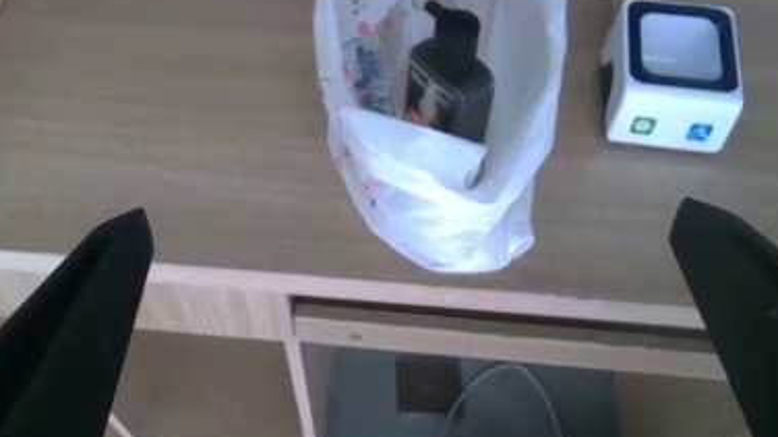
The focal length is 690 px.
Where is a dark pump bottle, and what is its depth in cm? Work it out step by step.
Location: (450, 88)
Edges: (411, 62), (494, 79)
Apparent span = sqrt((494 - 411)^2 + (79 - 62)^2) = 85 px
Physical span ≈ 6.1 cm
Depth = focal length * physical span / apparent span = 690 * 6.1 / 85 = 49.5 cm
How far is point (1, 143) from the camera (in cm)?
58.8
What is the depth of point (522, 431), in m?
1.18
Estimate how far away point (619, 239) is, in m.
0.53
